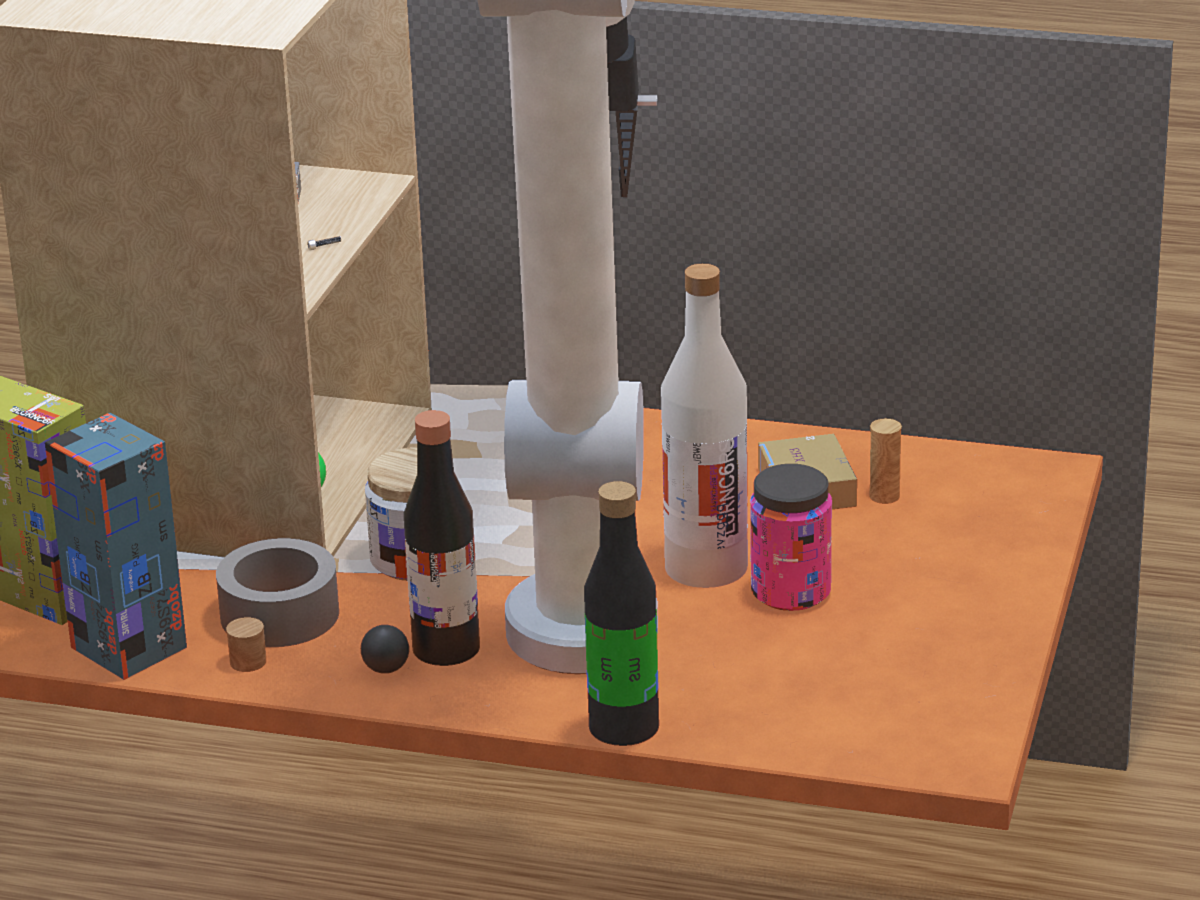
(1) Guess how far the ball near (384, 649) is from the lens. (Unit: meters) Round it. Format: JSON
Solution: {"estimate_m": 2.8}
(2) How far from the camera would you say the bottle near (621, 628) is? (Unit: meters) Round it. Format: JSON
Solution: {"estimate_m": 2.7}
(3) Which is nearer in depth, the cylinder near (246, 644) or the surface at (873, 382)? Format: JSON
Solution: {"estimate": "cylinder near (246, 644)"}
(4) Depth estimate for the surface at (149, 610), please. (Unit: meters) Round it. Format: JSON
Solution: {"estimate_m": 2.9}
